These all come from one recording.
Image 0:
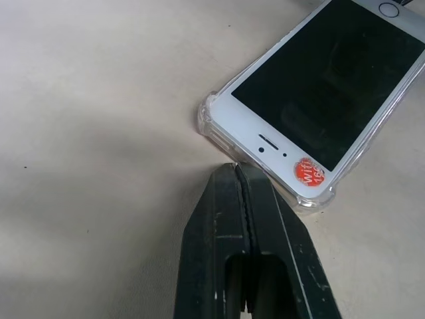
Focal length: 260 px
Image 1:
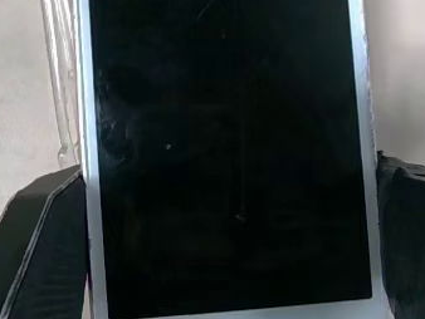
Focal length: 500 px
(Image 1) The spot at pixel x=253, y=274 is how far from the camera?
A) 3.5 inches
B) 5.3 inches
A
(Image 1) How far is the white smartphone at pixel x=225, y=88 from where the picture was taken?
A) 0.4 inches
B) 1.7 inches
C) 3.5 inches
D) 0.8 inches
C
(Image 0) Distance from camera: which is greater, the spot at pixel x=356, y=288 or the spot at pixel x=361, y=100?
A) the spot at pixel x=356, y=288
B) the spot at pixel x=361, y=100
B
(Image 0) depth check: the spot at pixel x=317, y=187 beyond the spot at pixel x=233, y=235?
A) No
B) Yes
B
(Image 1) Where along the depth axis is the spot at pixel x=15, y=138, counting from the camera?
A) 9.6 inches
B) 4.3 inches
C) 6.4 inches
B
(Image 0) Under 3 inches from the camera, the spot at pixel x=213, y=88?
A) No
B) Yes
A
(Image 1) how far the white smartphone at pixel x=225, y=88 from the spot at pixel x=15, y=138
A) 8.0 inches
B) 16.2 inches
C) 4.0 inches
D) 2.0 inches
D
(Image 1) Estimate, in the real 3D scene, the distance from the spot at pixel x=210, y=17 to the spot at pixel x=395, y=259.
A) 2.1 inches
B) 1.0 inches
A
